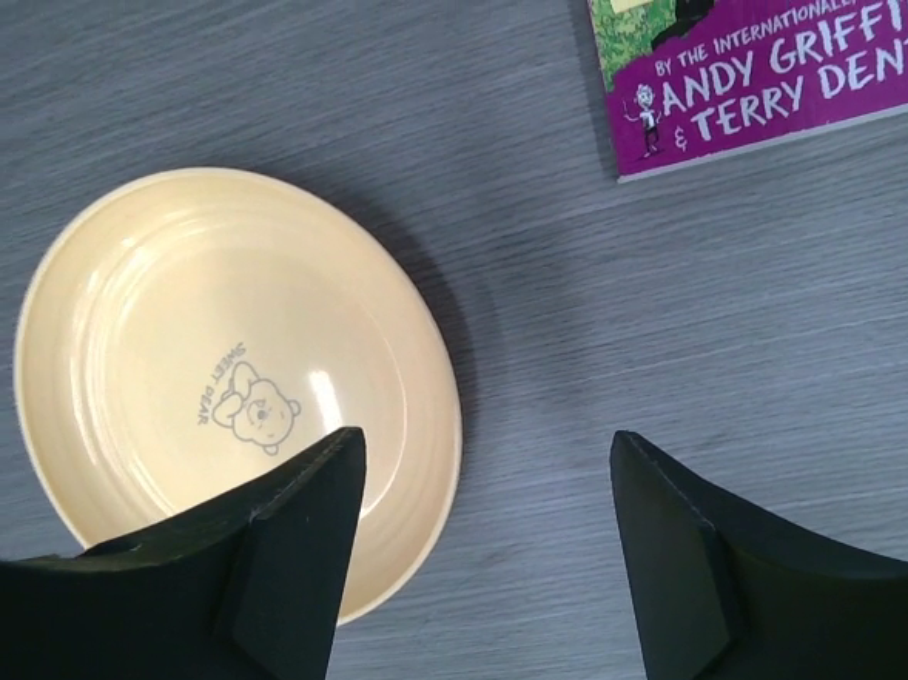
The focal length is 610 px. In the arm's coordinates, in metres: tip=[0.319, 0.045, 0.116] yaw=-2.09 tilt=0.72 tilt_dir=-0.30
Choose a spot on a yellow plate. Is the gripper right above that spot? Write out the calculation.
Yellow plate: pixel (213, 319)
Where the gripper would land: (534, 371)
Gap right in the picture ≈ -0.133 m
Gap up in the picture ≈ 0.019 m
Picture right, in the arm's axes = (cos(yaw), sin(yaw)) = (cos(-2.09), sin(-2.09)) = (-0.496, -0.868)
Picture up, in the arm's axes = (-sin(yaw), cos(yaw)) = (0.868, -0.496)
Move = gap right × picture right + gap up × picture up = -0.133 × (-0.496, -0.868) + 0.019 × (0.868, -0.496) = (0.082, 0.106) m
Target = tip + move = (0.319, 0.045) + (0.082, 0.106) = (0.401, 0.151) m
Distance to move = √(0.082² + 0.106²) = 0.134 m
Lined up (within 0.02 m)? 0.134 ≥ 0.02, so no
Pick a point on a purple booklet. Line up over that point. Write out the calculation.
Purple booklet: pixel (706, 77)
Where the gripper would land: (534, 371)
Gap right in the picture ≈ 0.057 m
Gap up in the picture ≈ 0.103 m
Picture right, in the arm's axes = (cos(yaw), sin(yaw)) = (cos(-2.09), sin(-2.09)) = (-0.496, -0.868)
Picture up, in the arm's axes = (-sin(yaw), cos(yaw)) = (0.868, -0.496)
Move = gap right × picture right + gap up × picture up = 0.057 × (-0.496, -0.868) + 0.103 × (0.868, -0.496) = (0.061, -0.101) m
Target = tip + move = (0.319, 0.045) + (0.061, -0.101) = (0.380, -0.056) m
Distance to move = √(0.061² + (-0.101)²) = 0.118 m
Already lined up (within 0.02 m)? 0.118 ≥ 0.02, so no
